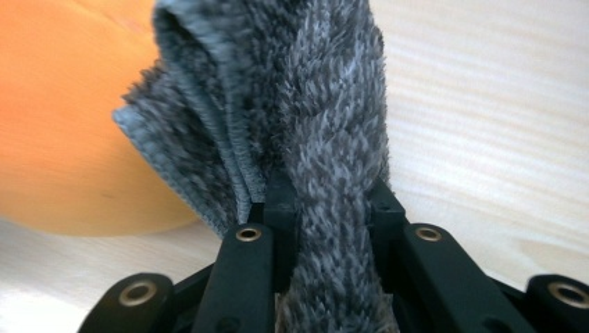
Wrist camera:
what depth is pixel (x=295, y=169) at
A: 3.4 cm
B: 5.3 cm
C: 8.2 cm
C

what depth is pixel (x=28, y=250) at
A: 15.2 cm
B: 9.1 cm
A

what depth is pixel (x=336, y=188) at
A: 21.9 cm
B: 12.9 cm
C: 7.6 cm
C

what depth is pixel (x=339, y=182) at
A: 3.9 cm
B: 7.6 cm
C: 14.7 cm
B

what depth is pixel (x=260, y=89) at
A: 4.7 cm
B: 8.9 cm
B

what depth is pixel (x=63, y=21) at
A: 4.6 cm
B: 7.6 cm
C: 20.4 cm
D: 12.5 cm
C

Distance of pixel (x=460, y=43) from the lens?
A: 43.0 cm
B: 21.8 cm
B

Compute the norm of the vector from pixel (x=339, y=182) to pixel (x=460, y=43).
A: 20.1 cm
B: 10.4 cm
A

